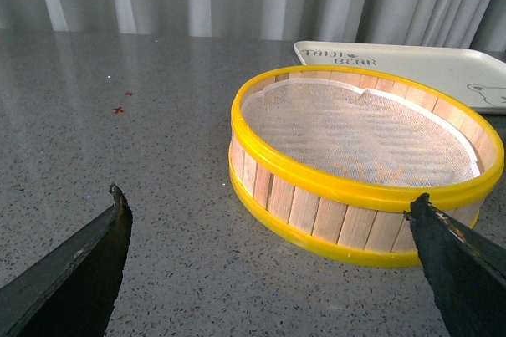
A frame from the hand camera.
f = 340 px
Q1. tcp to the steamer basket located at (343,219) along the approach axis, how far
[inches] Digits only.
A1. 3.2

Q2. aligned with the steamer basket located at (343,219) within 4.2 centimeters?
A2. No.

